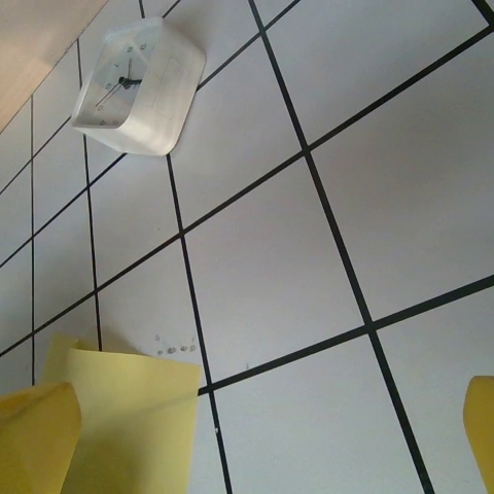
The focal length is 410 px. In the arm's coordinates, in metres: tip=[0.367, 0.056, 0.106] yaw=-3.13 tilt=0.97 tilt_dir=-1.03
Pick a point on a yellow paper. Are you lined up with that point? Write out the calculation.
Yellow paper: pixel (138, 400)
Where the gripper would land if it went straight down: (407, 394)
Offset right in the picture ~ -0.173 m
Offset up in the picture ~ -0.002 m
Picture right, in the arm's axes = (cos(yaw), sin(yaw)) = (cos(-3.13), sin(-3.13)) = (-1.000, -0.012)
Picture up, in the arm's axes = (-sin(yaw), cos(yaw)) = (0.012, -1.000)
Move = offset right * picture right + offset up * picture up = -0.173 * (-1.000, -0.012) + (-0.002) * (0.012, -1.000) = (0.173, 0.004) m
Target = tip + move = (0.367, 0.056) + (0.173, 0.004) = (0.540, 0.060) m
Length of the move = sqrt(0.173**2 + 0.004**2) = 0.173 m
Lined up (within 0.02 m)? 0.173 >= 0.02, so no
